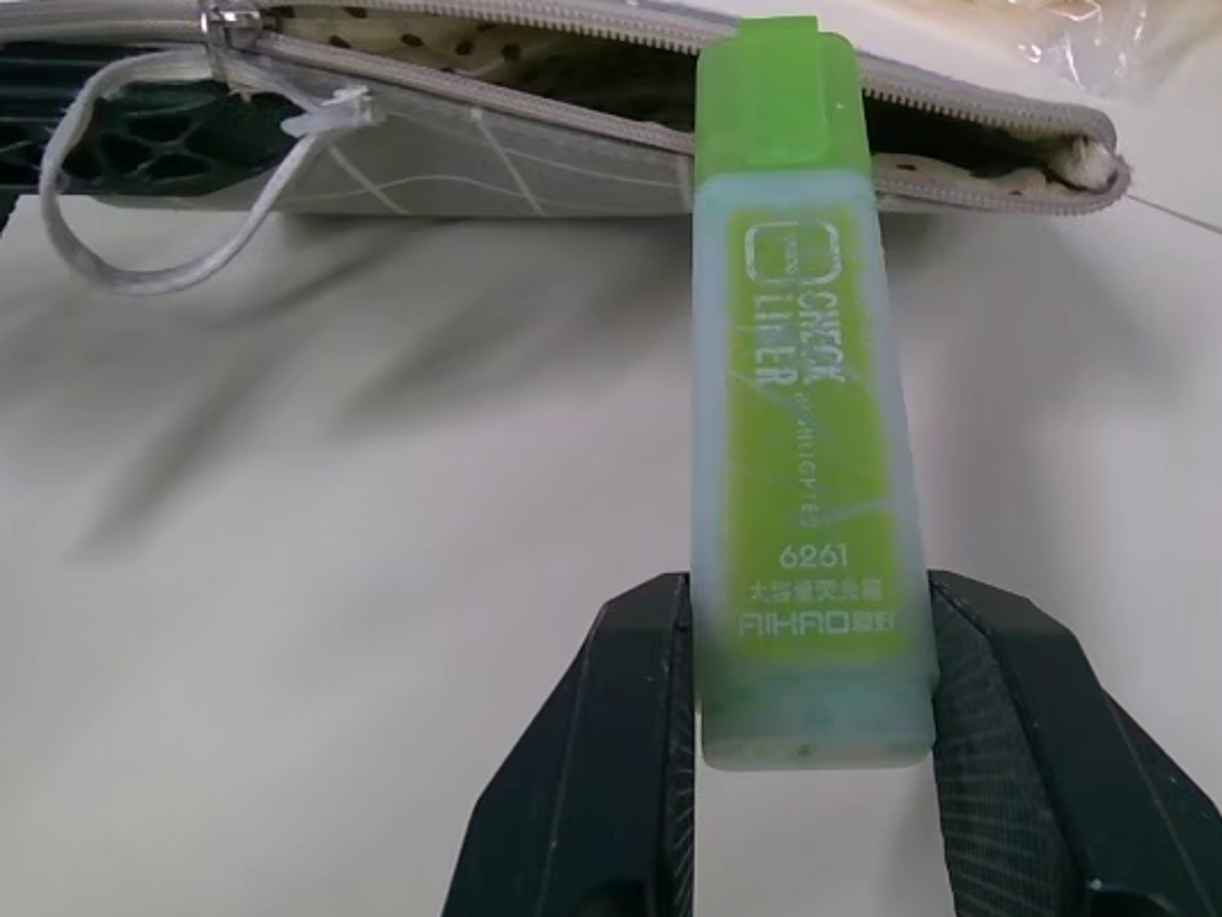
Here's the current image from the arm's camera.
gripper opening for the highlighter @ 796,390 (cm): 2.2
